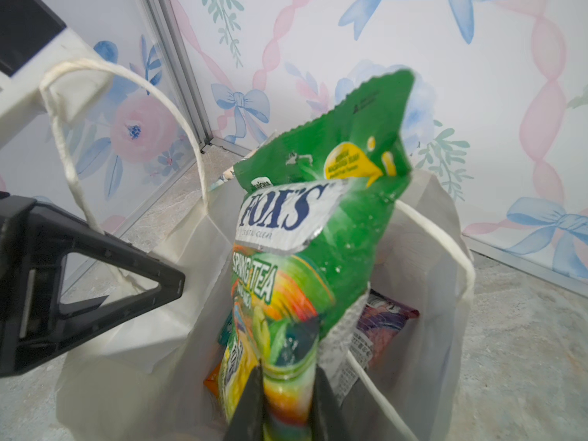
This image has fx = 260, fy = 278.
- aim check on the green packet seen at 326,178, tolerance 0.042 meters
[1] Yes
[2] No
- 2
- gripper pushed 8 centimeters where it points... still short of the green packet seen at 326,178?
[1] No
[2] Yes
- 1
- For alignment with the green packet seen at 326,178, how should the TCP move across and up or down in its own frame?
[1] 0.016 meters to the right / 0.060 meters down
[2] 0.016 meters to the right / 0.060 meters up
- 2
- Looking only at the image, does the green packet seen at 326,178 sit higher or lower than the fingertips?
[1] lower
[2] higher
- 2
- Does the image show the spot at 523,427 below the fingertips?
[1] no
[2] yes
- 2
